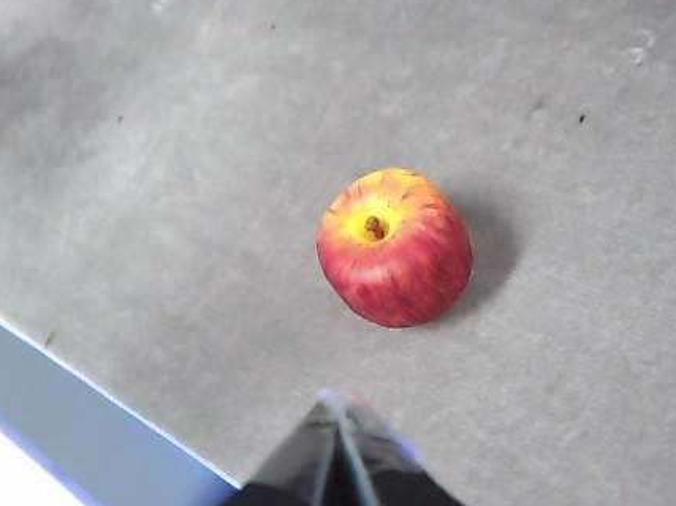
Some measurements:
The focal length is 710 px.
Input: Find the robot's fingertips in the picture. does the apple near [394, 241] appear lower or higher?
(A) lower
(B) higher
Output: (B)
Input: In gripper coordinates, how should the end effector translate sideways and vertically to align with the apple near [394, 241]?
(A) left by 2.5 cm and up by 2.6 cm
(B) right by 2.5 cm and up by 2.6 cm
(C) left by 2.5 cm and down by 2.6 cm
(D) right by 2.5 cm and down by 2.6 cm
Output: (D)
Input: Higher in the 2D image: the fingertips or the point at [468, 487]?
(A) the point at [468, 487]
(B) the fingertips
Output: (B)
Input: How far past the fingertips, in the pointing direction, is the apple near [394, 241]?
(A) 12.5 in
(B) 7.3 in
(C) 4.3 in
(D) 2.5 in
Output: (B)
